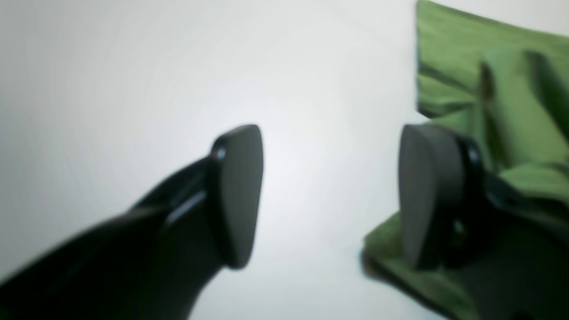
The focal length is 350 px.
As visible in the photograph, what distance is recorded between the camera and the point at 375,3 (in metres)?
0.365

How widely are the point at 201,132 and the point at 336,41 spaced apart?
156 mm

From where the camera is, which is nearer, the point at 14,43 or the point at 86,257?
the point at 86,257

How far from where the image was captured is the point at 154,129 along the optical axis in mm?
268

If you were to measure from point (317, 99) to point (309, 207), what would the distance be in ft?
0.322

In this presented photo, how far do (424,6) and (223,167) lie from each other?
0.362 metres

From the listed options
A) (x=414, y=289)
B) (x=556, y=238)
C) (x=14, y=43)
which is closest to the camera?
(x=556, y=238)

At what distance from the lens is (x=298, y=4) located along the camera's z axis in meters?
0.354

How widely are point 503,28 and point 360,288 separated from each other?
324 mm

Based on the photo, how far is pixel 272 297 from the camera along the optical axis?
20.9cm

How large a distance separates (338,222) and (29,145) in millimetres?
213

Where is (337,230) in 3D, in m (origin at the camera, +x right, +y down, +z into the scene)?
(0.037, 0.048, 0.232)

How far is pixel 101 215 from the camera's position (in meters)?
0.232

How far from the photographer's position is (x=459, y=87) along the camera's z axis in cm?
29.4

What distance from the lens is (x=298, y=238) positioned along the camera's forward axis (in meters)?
0.228

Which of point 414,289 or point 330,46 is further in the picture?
point 330,46

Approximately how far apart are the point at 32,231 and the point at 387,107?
261 mm

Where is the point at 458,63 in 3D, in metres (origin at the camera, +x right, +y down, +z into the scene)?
(0.165, -0.092, 0.309)

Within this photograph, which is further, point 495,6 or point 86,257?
point 495,6

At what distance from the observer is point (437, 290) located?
0.665 feet

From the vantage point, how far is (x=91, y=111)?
0.274m

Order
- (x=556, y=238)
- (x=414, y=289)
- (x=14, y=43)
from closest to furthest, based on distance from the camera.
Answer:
1. (x=556, y=238)
2. (x=414, y=289)
3. (x=14, y=43)

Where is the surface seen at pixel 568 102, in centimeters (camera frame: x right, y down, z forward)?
(22.3, -4.6, 24.3)
